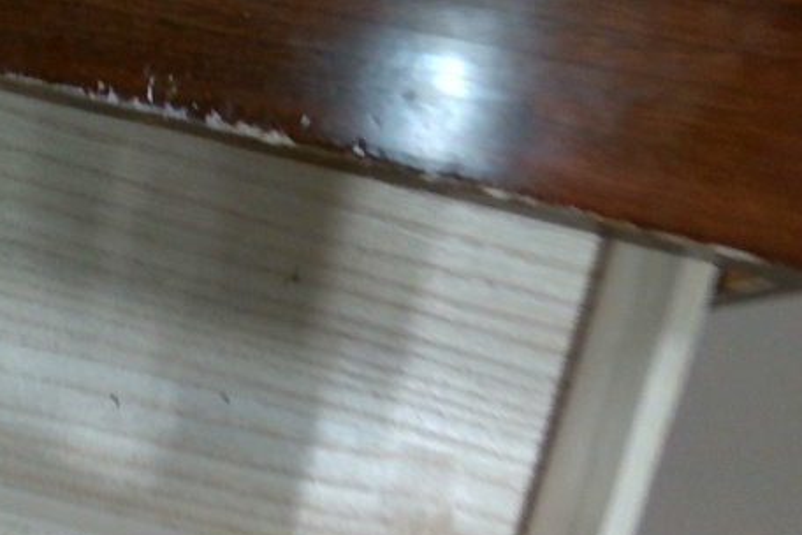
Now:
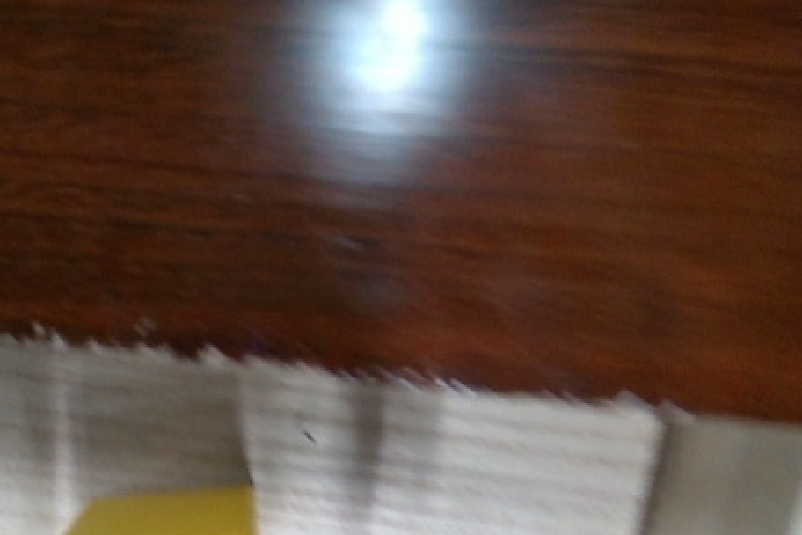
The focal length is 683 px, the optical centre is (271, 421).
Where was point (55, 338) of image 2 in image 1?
[110, 93]
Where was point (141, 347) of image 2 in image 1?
[167, 105]
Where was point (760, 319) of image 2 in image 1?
[596, 139]
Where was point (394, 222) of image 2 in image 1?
[346, 42]
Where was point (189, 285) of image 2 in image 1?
[204, 68]
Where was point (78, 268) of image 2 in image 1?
[132, 47]
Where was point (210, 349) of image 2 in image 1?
[213, 114]
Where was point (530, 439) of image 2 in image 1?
[469, 317]
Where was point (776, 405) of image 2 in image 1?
[604, 202]
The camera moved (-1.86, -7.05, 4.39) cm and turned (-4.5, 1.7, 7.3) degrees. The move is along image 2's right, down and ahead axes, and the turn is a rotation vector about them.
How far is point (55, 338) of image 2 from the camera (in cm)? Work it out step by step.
Match in image 1: (110, 93)
Lens distortion: small
Corrected for the turn = (110, 93) rotated by (4.5, -1.7, -7.3) degrees = (35, 47)
Parallax in y = 47 - 338 = -291 px
Pixels from centre = 47 - 421 = -374 px
Depth = (focal length * move down - pixels from centre * move ahead) / parallax = (683 * (-7.05) - (-374) * 4.39) / (-291) = (-4815.15 - (-1641.86)) / (-291) = -3173.29 / (-291) = 10.9 cm
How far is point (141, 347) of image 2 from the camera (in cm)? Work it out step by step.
Match in image 1: (167, 105)
Lens distortion: small
Corrected for the turn = (167, 105) rotated by (4.5, -1.7, -7.3) degrees = (97, 53)
Parallax in y = 53 - 347 = -294 px
Pixels from centre = 53 - 421 = -368 px
Depth = (focal length * move down - pixels from centre * move ahead) / parallax = (683 * (-7.05) - (-368) * 4.39) / (-294) = (-4815.15 - (-1615.52)) / (-294) = -3199.63 / (-294) = 10.9 cm
